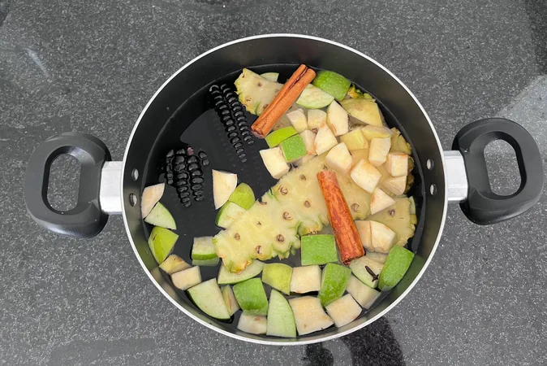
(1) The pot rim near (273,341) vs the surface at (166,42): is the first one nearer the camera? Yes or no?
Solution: Yes.
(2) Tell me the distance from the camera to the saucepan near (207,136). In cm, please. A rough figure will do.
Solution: 52 centimetres.
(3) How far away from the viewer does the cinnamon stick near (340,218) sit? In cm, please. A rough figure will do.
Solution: 48 centimetres.
